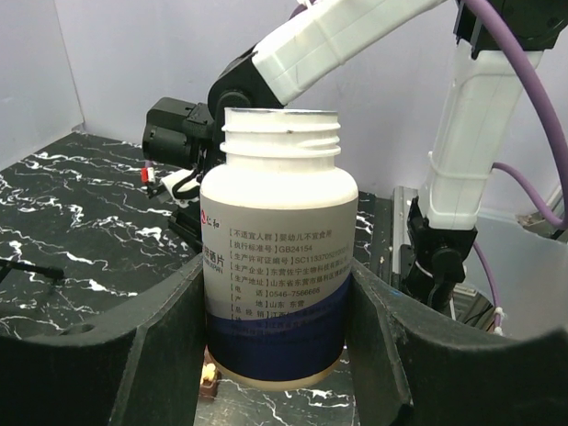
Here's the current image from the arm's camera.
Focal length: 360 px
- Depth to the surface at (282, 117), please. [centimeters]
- 9.5 centimeters
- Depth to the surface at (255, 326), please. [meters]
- 0.105 meters
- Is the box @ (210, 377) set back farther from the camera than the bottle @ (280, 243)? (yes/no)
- yes
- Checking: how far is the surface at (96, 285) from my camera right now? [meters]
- 0.480 meters
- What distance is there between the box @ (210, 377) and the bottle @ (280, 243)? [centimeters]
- 34.2 centimeters
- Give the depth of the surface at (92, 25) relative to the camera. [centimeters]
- 72.1 centimeters
